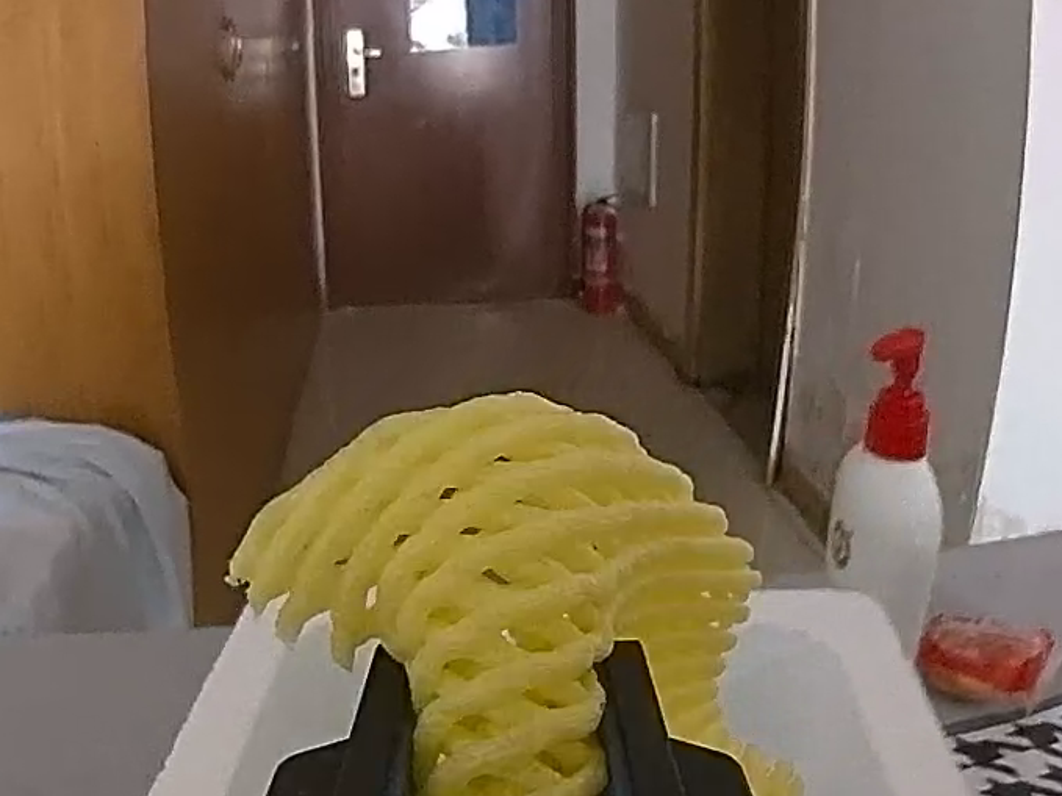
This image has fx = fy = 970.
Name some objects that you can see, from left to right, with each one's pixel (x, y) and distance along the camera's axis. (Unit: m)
red fire extinguisher: [601, 290], 3.727 m
white pump bottle: [884, 534], 0.370 m
red plastic packet: [992, 662], 0.439 m

